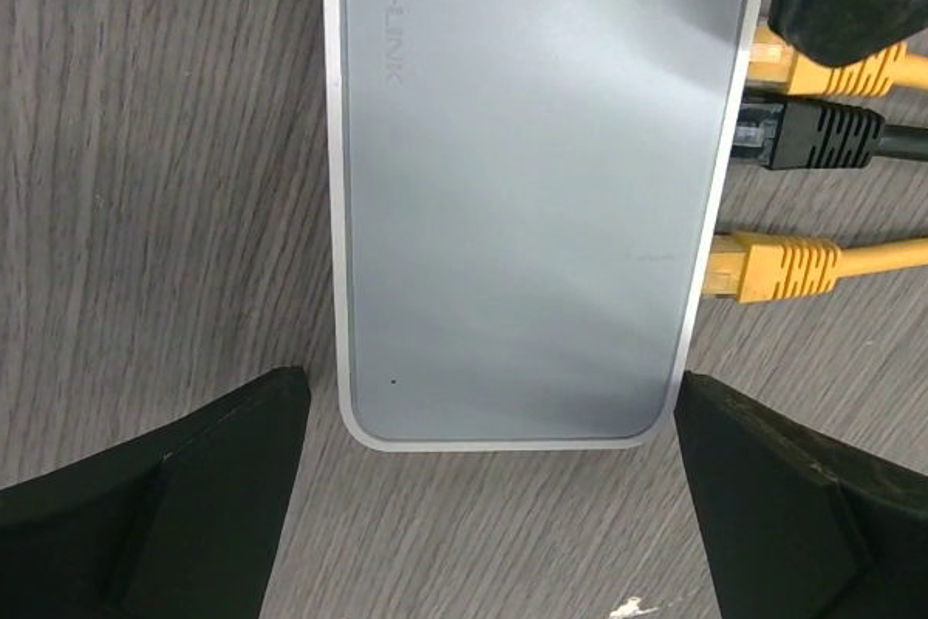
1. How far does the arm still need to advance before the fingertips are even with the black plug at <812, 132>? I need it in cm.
around 2.2 centimeters
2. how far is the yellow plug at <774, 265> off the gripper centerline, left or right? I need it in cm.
5.9 centimeters right
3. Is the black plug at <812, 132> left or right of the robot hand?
right
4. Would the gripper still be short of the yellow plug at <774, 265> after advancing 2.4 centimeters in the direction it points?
no
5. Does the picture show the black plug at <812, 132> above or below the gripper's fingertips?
above
